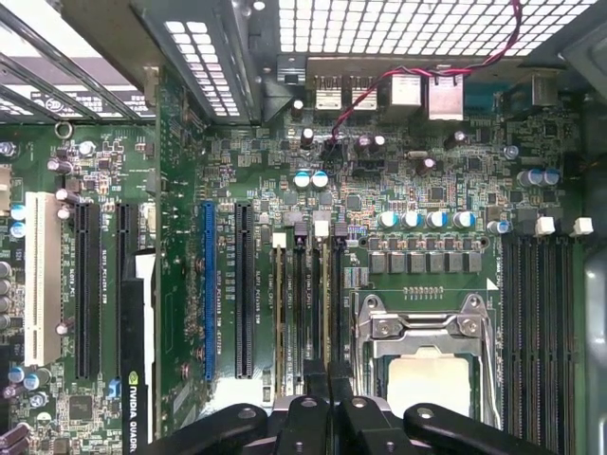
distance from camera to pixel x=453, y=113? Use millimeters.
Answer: 175 mm
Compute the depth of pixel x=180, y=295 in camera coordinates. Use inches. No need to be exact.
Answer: 6 in
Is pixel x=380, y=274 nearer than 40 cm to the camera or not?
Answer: yes
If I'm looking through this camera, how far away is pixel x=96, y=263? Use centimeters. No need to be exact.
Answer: 20 cm
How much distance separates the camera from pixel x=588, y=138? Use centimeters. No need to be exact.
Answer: 20 cm
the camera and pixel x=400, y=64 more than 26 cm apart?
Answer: no
